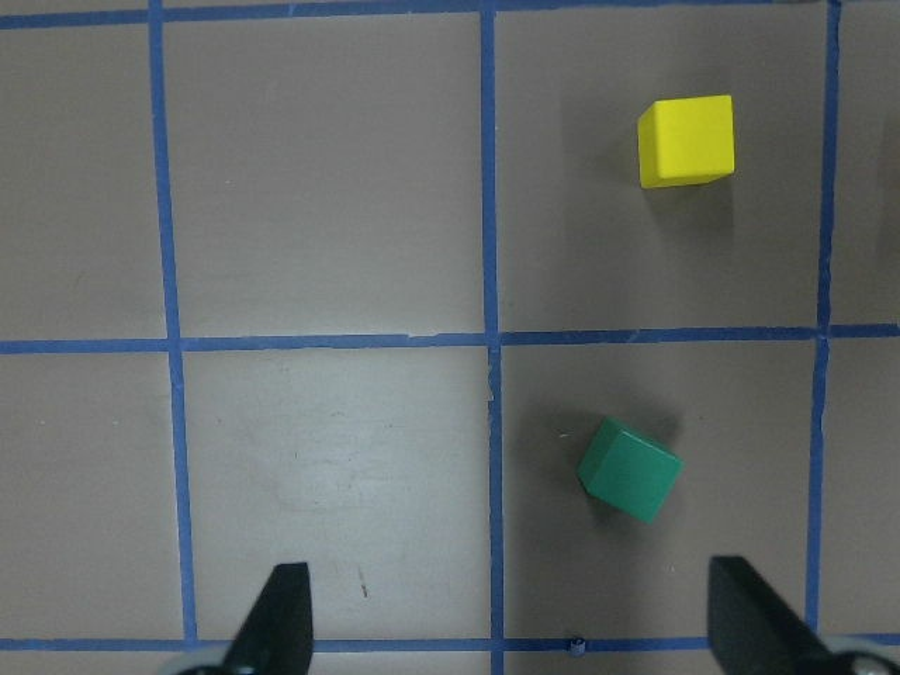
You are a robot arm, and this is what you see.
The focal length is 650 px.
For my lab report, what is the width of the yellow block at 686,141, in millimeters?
63mm, roughly.
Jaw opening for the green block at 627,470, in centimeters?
Probably around 6.3cm.
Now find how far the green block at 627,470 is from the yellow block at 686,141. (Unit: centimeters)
approx 21.7cm
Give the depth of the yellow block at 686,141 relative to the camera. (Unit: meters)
Looks like 0.416m.
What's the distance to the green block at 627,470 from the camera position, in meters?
I'd say 0.434m.
